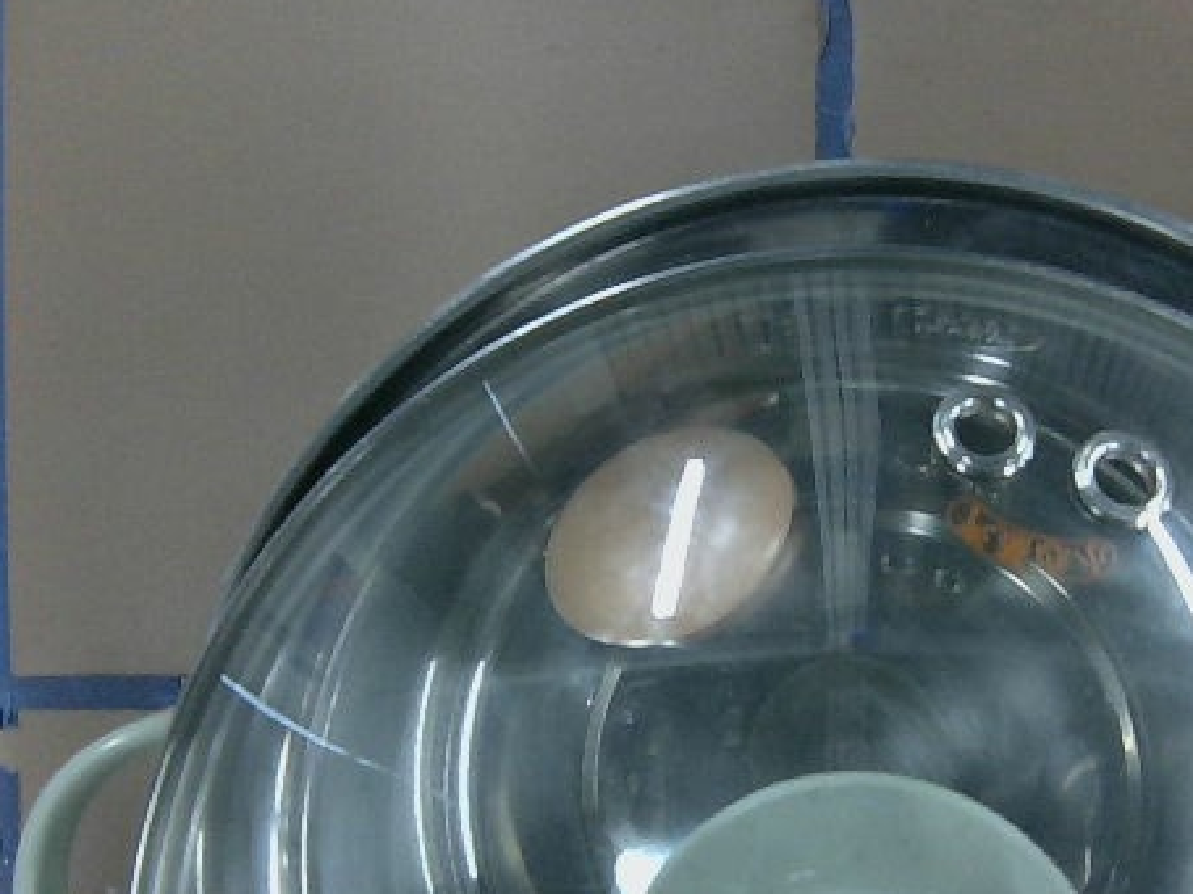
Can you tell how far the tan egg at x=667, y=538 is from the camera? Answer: 266mm
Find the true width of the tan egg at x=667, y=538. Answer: 59mm
